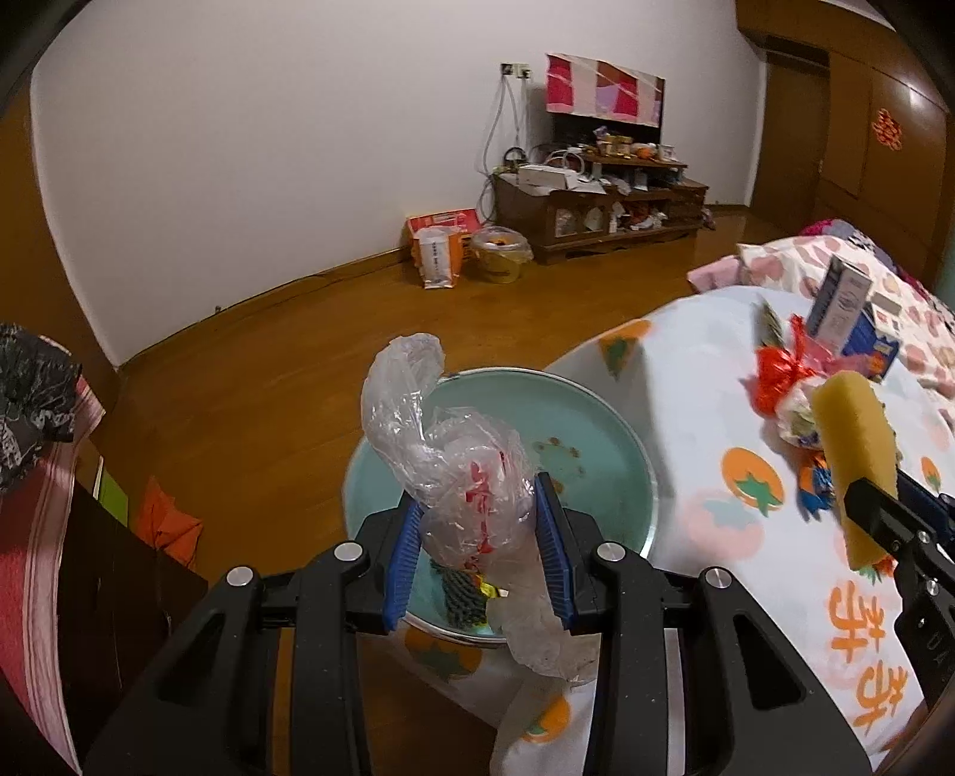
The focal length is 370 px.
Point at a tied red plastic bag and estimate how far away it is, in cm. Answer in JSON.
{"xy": [465, 467], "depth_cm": 10.1}
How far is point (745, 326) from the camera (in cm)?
33.7
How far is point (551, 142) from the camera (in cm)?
169.5
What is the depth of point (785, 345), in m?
0.315
